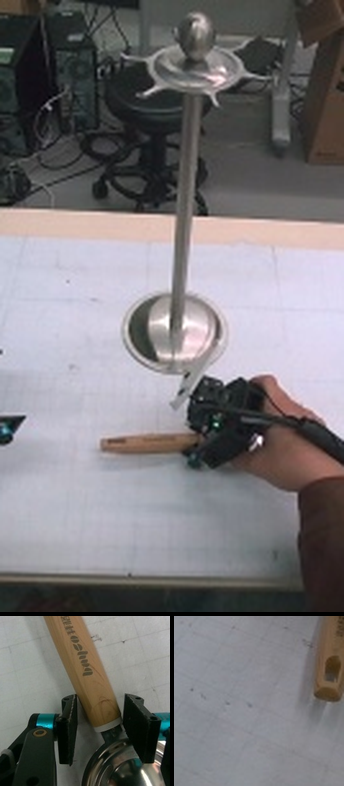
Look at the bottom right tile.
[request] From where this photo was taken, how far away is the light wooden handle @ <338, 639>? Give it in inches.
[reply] The depth is 9.4 in.
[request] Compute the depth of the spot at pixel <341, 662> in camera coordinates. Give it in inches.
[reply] Roughly 8.9 in from the viewpoint.
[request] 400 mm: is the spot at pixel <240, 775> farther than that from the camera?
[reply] Nope.
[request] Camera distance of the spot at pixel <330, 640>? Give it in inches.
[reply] 9.4 in.
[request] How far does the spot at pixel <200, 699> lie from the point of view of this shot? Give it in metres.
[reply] It's roughly 0.223 m from the lens.
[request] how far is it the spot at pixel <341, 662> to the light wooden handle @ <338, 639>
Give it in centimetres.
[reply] approx 2.2 cm
